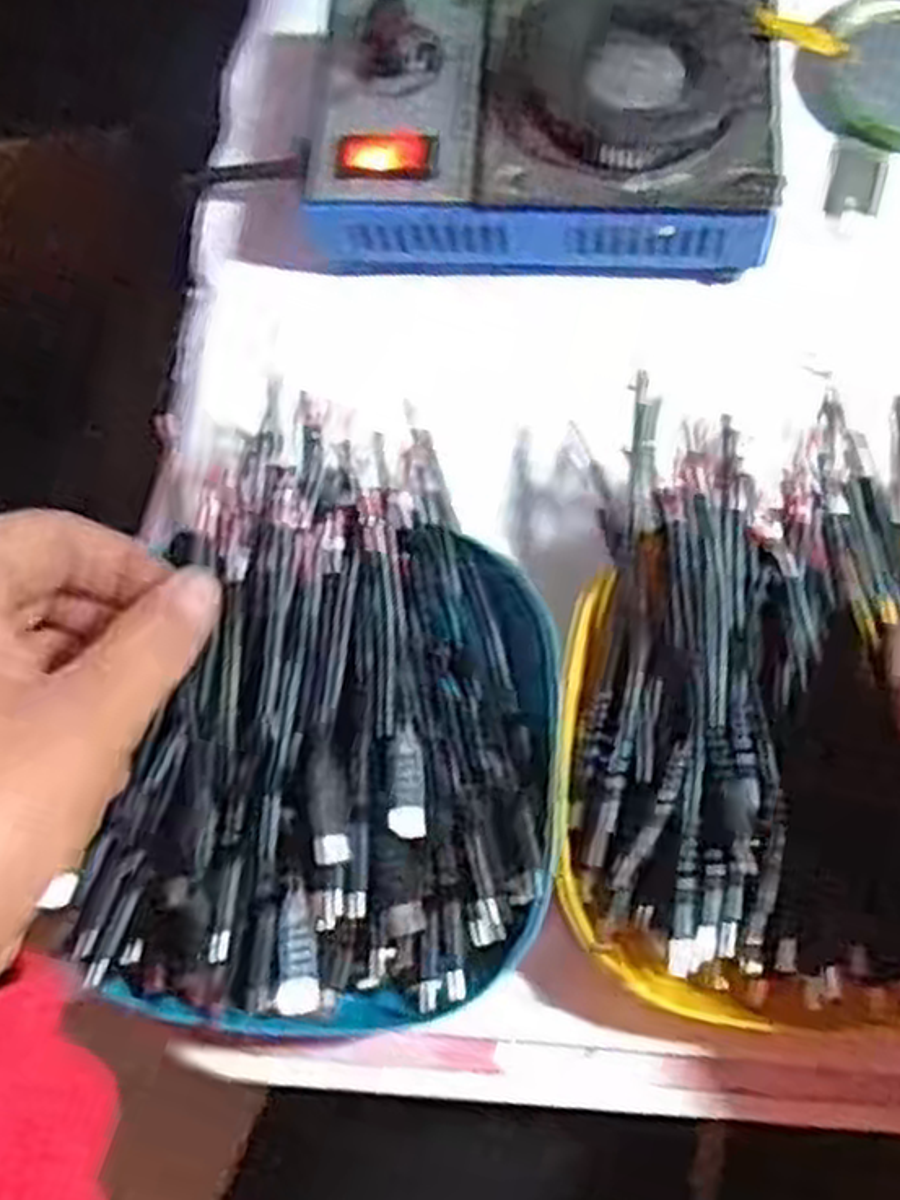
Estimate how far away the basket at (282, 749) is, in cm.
35.1
